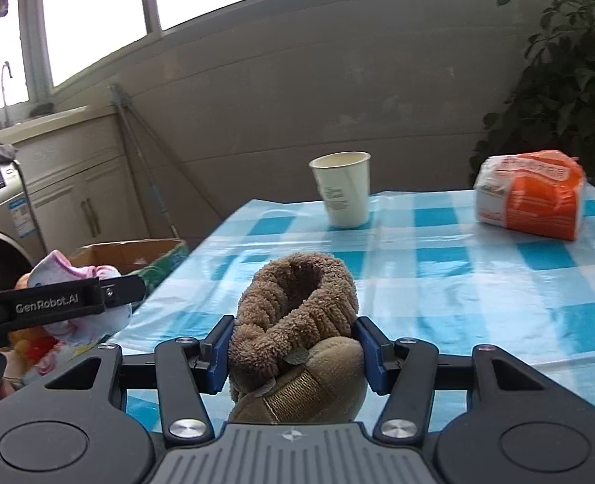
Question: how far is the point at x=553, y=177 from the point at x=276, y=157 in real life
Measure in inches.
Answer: Looks like 35.8 in.

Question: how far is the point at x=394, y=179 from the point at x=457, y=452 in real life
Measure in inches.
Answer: Looks like 41.0 in.

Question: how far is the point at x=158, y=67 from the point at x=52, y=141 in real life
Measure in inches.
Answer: Looks like 18.4 in.

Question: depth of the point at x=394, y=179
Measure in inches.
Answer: Around 40.6 in.

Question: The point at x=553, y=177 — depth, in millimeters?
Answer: 315 mm or so.

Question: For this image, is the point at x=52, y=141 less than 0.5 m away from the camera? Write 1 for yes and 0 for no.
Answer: 0

